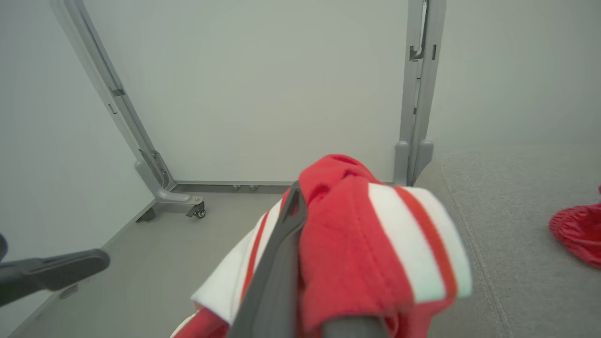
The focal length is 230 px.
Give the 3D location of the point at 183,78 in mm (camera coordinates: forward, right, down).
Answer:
(774, -409, -373)

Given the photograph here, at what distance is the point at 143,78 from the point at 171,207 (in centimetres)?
53.7

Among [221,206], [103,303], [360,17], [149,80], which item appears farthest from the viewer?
[221,206]

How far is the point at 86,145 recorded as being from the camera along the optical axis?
2.327ft

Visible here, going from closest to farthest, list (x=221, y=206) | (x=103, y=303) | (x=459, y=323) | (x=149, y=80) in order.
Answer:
(x=459, y=323) → (x=103, y=303) → (x=149, y=80) → (x=221, y=206)

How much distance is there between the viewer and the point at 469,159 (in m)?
0.410

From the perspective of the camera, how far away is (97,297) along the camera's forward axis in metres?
0.699

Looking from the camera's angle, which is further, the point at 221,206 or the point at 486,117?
the point at 221,206

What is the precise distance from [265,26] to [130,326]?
92.6 cm

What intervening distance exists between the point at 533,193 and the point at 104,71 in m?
1.217

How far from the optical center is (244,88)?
2.459ft

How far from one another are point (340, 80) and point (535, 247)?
59.4 cm

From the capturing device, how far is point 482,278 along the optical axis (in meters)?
0.253

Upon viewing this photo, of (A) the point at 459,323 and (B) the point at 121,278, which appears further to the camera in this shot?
(B) the point at 121,278

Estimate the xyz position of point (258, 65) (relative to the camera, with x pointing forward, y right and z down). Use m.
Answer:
(0.697, -0.134, -0.372)

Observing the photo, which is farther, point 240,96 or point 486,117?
point 240,96

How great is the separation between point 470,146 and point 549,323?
62.8 centimetres

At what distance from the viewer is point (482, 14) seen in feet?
1.664

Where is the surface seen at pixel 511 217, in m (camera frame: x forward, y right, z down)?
(0.285, 0.270, 0.040)

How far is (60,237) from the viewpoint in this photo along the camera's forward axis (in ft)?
2.113

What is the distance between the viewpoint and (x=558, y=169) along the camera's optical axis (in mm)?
323

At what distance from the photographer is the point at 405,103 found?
0.669 m

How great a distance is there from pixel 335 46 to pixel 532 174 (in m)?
0.535
